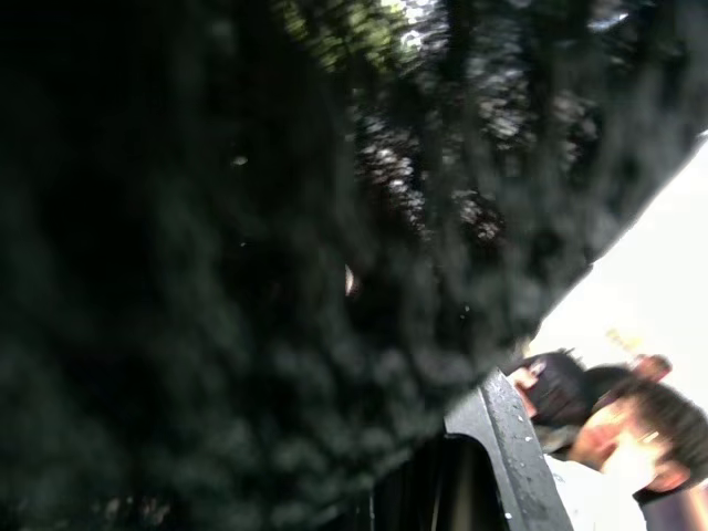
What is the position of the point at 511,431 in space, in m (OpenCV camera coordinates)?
(0.024, 0.025, 0.066)

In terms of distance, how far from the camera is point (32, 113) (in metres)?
0.041

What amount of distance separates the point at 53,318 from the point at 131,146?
20mm

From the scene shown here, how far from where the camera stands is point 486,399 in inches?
2.78

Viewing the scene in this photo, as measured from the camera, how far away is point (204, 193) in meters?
0.049

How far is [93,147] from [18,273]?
0.050 feet

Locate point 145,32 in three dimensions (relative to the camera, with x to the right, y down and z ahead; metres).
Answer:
(-0.021, -0.023, 0.042)

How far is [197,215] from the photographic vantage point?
49 millimetres

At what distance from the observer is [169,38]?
4.3cm

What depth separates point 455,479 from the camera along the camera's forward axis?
0.067 meters

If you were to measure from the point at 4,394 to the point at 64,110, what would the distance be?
0.101ft

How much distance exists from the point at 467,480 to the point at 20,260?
0.214 feet

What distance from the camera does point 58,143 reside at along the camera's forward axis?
0.140ft

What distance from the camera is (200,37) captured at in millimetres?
45

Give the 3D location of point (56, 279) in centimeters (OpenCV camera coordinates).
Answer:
(-3.2, 0.1, 4.6)

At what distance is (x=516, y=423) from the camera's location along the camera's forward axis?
7.0 centimetres
